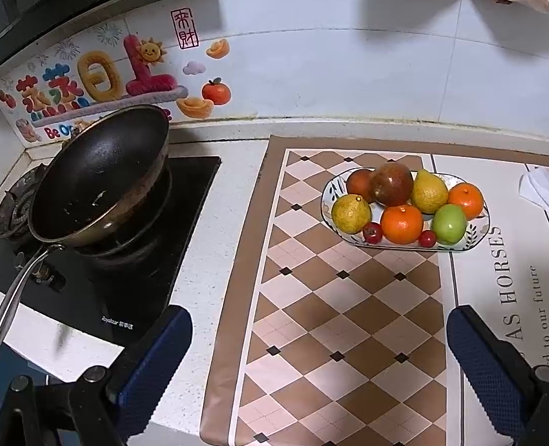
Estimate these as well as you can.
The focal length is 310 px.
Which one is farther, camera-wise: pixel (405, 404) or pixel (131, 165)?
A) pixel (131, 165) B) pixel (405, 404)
A) pixel (131, 165)

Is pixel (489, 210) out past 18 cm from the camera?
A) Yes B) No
A) Yes

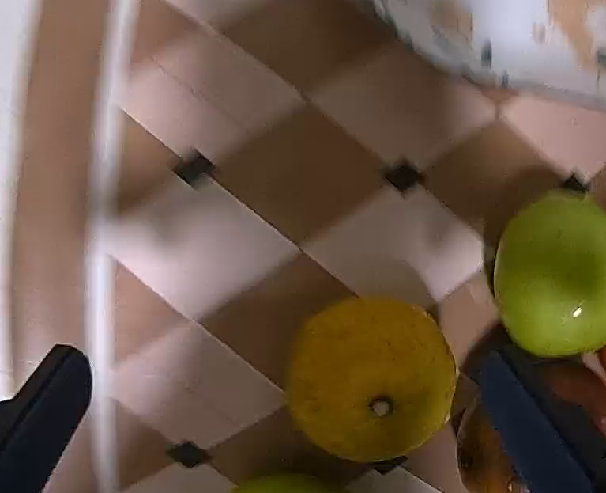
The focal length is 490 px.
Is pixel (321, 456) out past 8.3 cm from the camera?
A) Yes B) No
A) Yes

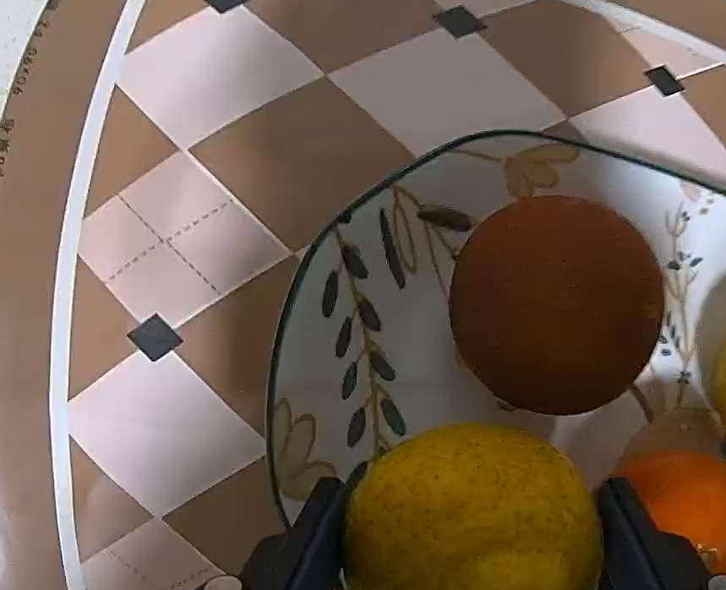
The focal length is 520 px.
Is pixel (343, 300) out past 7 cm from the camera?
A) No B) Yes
B) Yes

